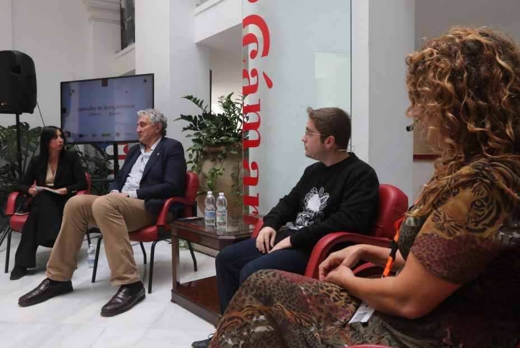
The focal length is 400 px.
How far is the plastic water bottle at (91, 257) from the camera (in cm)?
350.2
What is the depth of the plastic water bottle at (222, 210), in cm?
251.6
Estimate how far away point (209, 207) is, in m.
2.56
